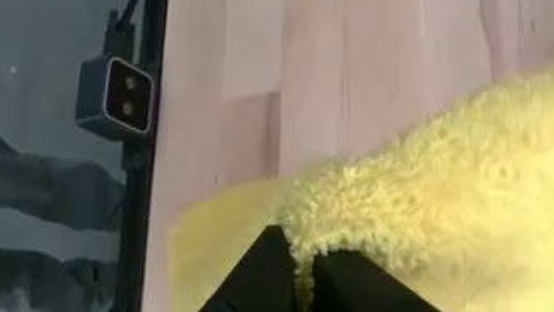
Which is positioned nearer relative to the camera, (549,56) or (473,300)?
(473,300)

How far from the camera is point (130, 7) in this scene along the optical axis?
0.399 meters

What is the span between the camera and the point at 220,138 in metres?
0.365

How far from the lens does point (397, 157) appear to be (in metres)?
0.111

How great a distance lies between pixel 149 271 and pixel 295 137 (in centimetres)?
12.9

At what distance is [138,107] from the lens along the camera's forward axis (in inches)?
14.57

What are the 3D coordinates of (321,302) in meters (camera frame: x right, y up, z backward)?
(0.007, -0.022, -0.085)

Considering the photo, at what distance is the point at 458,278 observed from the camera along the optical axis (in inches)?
4.28

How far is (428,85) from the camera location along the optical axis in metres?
0.319

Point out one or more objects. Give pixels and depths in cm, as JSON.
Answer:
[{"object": "bunched cloth", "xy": [378, 216], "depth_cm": 10.2}]

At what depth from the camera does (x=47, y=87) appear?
168.6 centimetres

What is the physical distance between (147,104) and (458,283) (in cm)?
30.1

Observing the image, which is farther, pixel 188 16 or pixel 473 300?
pixel 188 16

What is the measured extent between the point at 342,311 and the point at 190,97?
12.72 inches

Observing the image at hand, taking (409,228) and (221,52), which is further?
(221,52)

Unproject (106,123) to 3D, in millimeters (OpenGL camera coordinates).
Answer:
(-108, 21, -348)

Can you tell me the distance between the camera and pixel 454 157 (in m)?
0.112
